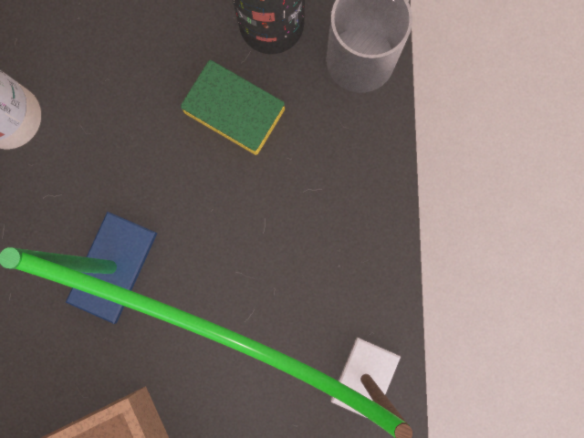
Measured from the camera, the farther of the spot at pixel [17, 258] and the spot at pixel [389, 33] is the spot at pixel [389, 33].
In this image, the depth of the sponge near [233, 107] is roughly 71.5 centimetres.
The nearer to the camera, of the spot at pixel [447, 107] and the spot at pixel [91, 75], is the spot at pixel [91, 75].
